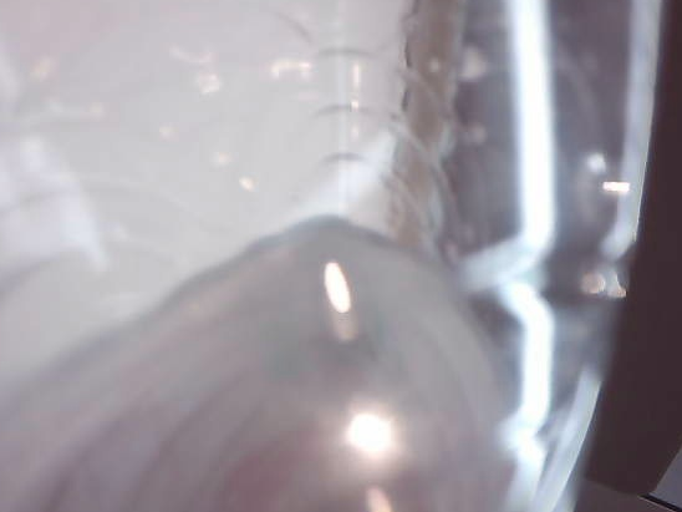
<question>please estimate depth for pixel 637,280
Answer in cm. Round it.</question>
<answer>55</answer>
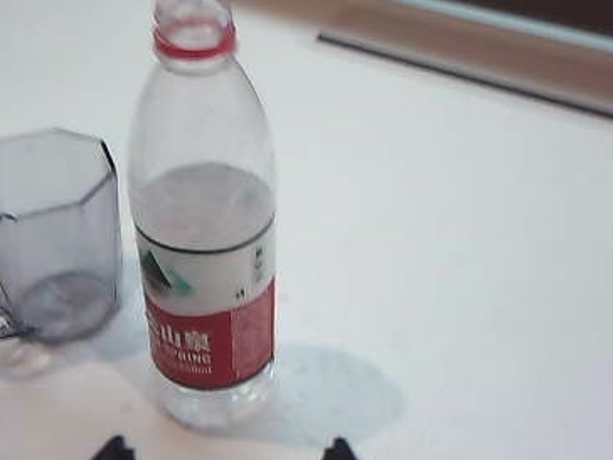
<question>please estimate depth for pixel 261,46
Answer in cm. Round it.</question>
<answer>75</answer>
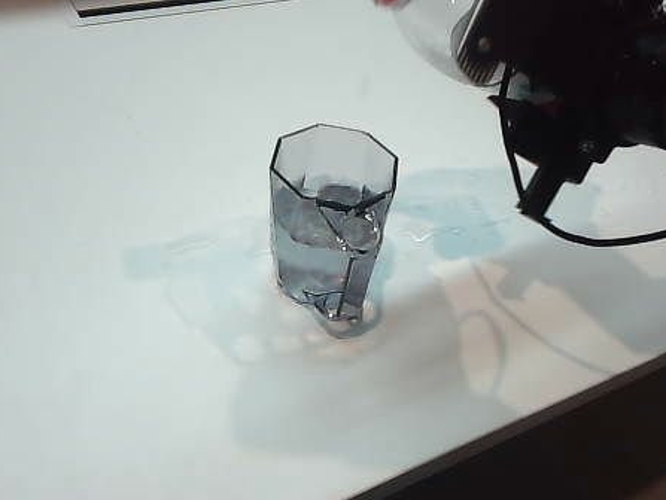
<question>please estimate depth for pixel 417,216
Answer in cm. Round it.</question>
<answer>55</answer>
